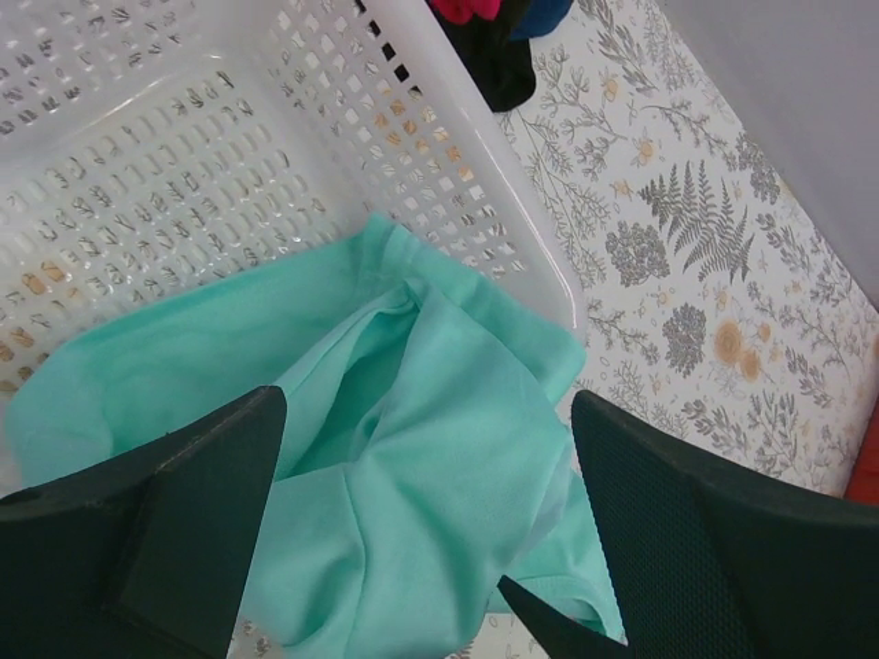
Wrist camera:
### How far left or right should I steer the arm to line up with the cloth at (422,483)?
0.1 cm left

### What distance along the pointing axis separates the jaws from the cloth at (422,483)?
0.7 cm

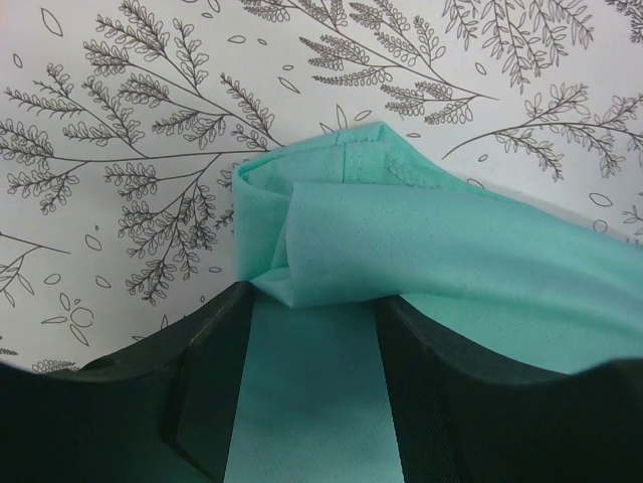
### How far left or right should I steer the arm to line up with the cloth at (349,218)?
1.4 cm right

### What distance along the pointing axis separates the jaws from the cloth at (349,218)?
1.5 cm

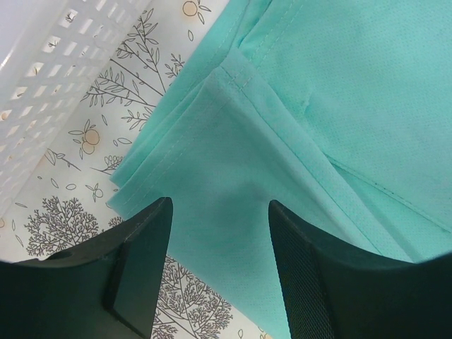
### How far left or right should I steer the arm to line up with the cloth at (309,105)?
5.1 cm right

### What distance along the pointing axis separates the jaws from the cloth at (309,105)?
4.6 cm

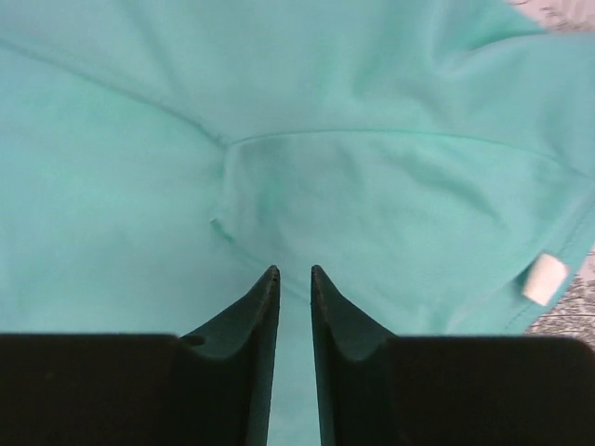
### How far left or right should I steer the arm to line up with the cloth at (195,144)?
5.2 cm left

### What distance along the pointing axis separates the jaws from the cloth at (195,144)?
7.4 cm

